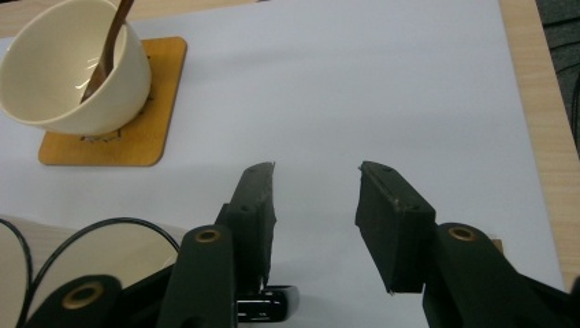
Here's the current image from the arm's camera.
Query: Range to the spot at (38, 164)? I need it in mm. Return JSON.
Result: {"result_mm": 296}
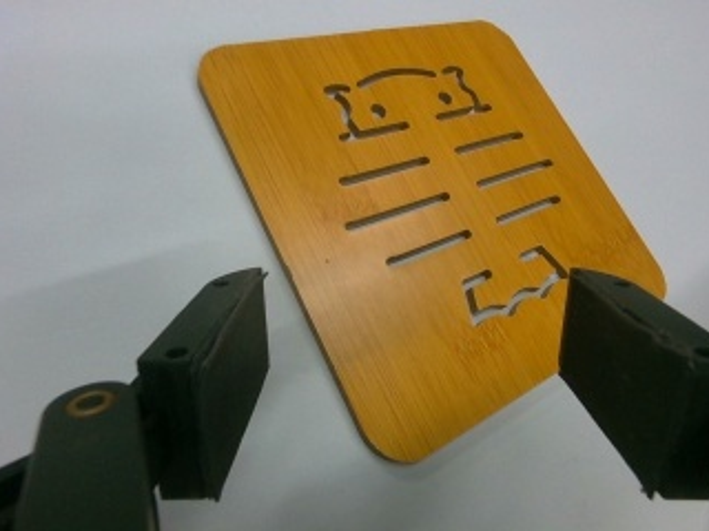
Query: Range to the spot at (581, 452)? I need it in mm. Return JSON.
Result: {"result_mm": 148}
